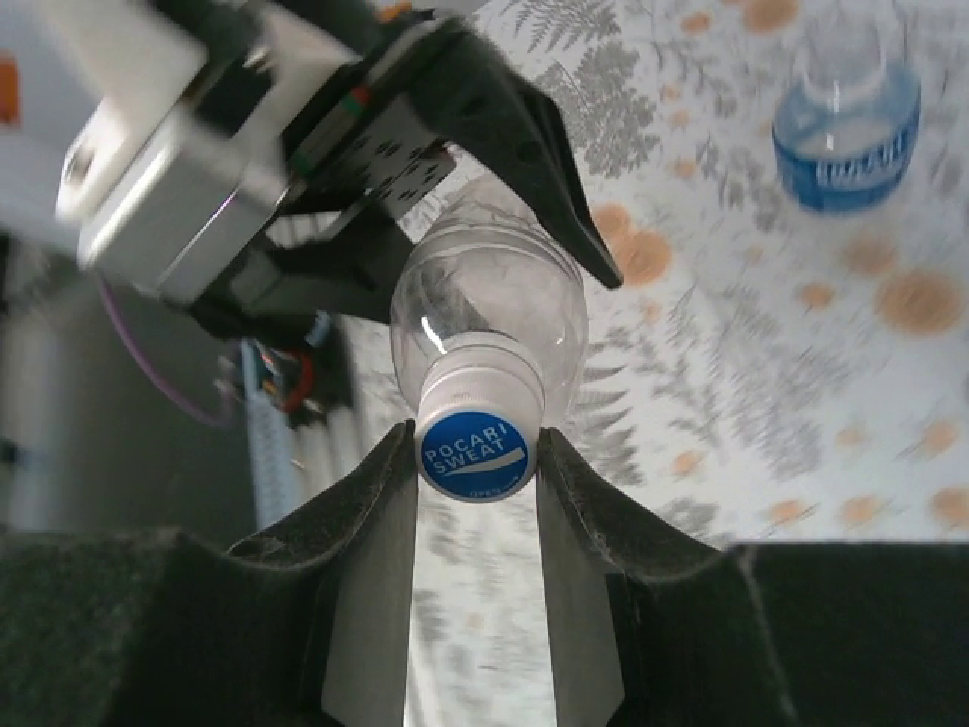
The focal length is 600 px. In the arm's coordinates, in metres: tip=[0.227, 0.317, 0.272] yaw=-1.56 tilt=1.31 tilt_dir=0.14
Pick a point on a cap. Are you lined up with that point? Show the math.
Cap: at (474, 447)
Where the gripper would land, going straight down: (480, 437)
Error right in the picture: about 0.009 m
Error up in the picture: about -0.009 m
Picture right, in the arm's axes = (cos(yaw), sin(yaw)) = (cos(-1.56), sin(-1.56)) = (0.011, -1.000)
Picture up, in the arm's axes = (-sin(yaw), cos(yaw)) = (1.000, 0.011)
Move = error right * picture right + error up * picture up = 0.009 * (0.011, -1.000) + (-0.009) * (1.000, 0.011) = (-0.009, -0.009) m
Goal = tip + move = (0.227, 0.317) + (-0.009, -0.009) = (0.218, 0.308) m
Distance to move = sqrt((-0.009)^2 + (-0.009)^2) = 0.013 m
Lined up (within 0.02 m)? 0.013 < 0.02, so yes
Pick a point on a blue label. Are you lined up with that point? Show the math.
Blue label: at (842, 176)
Where the gripper would land, going straight down: (480, 437)
Error right in the picture: about 0.121 m
Error up in the picture: about 0.153 m
Picture right, in the arm's axes = (cos(yaw), sin(yaw)) = (cos(-1.56), sin(-1.56)) = (0.011, -1.000)
Picture up, in the arm's axes = (-sin(yaw), cos(yaw)) = (1.000, 0.011)
Move = error right * picture right + error up * picture up = 0.121 * (0.011, -1.000) + 0.153 * (1.000, 0.011) = (0.154, -0.119) m
Goal = tip + move = (0.227, 0.317) + (0.154, -0.119) = (0.381, 0.198) m
Distance to move = sqrt(0.154^2 + (-0.119)^2) = 0.195 m
Lined up (within 0.02 m)? 0.195 >= 0.02, so no
